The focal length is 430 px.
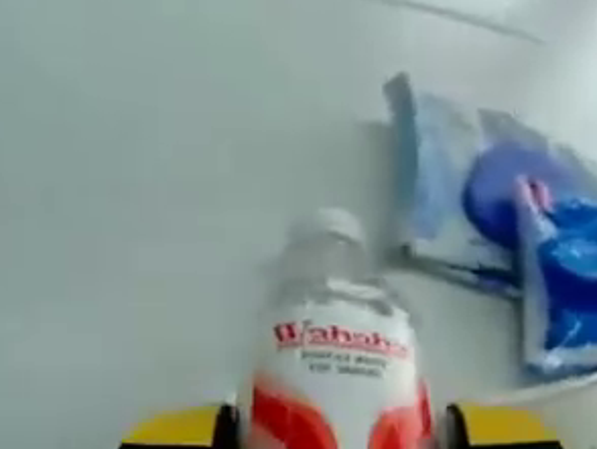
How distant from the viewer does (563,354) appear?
17.9 centimetres

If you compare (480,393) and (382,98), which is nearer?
(480,393)

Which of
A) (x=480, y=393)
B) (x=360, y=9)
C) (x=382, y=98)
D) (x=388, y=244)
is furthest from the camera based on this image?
(x=360, y=9)

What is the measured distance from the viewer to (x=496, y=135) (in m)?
0.256

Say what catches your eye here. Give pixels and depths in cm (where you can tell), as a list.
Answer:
- white table (41, 131): 19.4 cm
- blue plastic pouch (589, 293): 18.5 cm
- clear water bottle (336, 405)

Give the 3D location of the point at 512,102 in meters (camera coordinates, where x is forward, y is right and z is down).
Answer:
(0.311, 0.173, -0.100)

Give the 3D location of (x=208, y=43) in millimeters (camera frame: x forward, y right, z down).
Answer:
(256, -59, -115)

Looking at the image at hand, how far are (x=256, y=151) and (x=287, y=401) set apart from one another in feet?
0.493

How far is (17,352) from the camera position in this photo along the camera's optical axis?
140 mm

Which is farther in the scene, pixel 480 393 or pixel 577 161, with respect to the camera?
pixel 577 161

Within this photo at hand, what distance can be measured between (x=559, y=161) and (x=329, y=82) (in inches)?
6.71

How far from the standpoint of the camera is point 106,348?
0.152 m

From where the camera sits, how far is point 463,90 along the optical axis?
0.978 ft

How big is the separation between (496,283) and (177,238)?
157 millimetres

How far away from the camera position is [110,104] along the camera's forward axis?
213 millimetres

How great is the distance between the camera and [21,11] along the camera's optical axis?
239mm

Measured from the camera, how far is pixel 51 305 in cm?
15.4

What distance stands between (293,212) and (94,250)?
0.307ft
